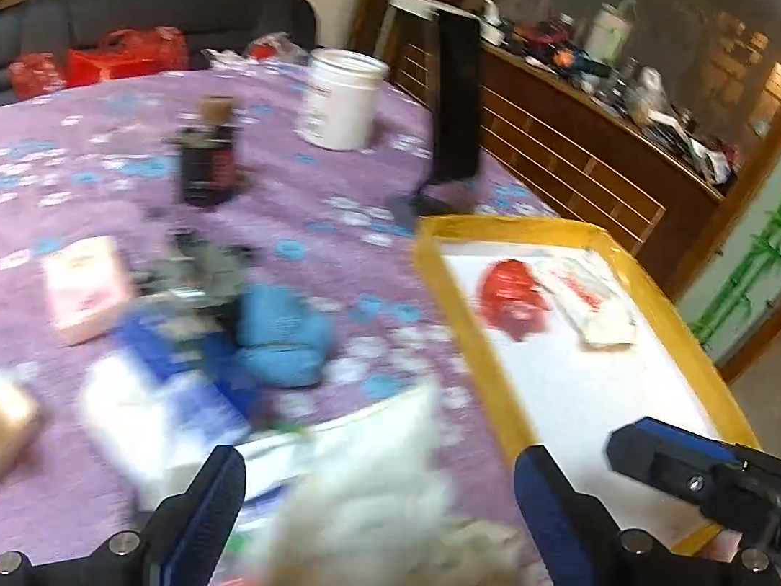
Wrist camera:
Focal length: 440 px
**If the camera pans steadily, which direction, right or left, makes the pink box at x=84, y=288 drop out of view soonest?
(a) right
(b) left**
(a) right

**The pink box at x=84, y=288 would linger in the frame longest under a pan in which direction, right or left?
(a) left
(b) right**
(a) left

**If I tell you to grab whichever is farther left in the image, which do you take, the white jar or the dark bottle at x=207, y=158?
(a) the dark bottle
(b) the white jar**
(a) the dark bottle

